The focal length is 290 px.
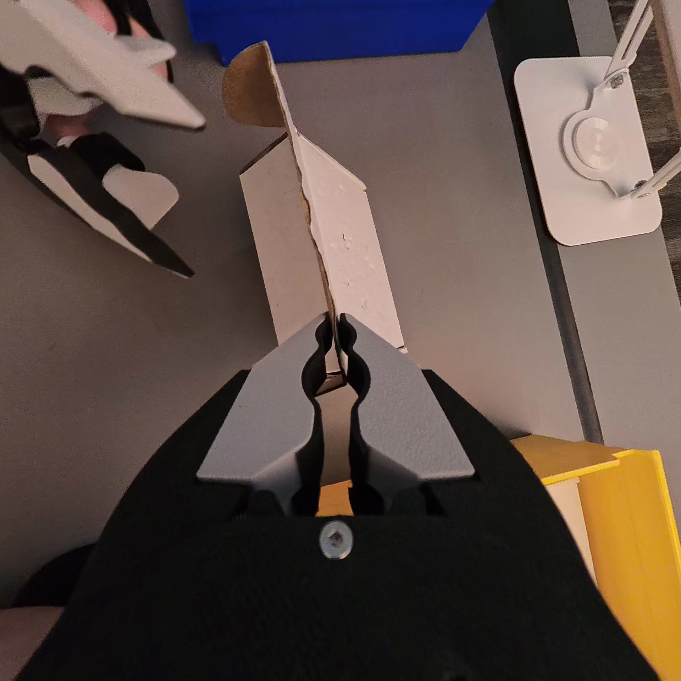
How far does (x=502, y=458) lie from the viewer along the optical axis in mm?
68

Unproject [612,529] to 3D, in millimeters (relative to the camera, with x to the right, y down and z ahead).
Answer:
(234, 162, 246)

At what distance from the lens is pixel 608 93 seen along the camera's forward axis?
348 mm

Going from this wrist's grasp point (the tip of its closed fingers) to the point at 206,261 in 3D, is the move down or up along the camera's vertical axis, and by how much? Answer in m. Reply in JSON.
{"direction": "up", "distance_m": 0.061}

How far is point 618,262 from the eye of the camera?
34.4 cm

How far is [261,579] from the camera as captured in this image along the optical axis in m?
0.045

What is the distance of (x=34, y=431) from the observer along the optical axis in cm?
23.6

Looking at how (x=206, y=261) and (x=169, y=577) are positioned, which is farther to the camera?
(x=206, y=261)

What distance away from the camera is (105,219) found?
0.170 m

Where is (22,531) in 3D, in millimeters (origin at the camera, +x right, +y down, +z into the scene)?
(-256, 154, 230)

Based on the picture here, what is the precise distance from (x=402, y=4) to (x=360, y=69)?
6.0 centimetres

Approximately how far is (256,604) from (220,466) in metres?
0.030

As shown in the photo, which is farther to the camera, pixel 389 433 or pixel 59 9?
pixel 59 9

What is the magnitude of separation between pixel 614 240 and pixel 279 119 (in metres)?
0.407

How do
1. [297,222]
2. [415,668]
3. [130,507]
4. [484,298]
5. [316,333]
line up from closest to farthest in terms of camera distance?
[415,668], [130,507], [316,333], [297,222], [484,298]

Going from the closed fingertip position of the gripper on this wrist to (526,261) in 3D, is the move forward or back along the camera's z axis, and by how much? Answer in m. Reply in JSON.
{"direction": "forward", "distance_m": 0.170}

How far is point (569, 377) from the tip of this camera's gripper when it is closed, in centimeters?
31.6

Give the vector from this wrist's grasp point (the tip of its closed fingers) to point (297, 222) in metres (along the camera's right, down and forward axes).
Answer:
(-0.025, -0.060, 0.024)

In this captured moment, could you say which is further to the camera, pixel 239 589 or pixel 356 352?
pixel 356 352

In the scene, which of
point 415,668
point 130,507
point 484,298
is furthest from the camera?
point 484,298

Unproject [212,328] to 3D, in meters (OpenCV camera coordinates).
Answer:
(-0.118, -0.011, 0.265)

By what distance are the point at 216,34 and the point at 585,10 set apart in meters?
0.457

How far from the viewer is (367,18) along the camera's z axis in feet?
0.869

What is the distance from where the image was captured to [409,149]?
30.9cm

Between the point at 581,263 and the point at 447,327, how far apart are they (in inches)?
7.43

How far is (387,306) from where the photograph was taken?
0.689ft

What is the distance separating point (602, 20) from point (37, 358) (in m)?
0.735
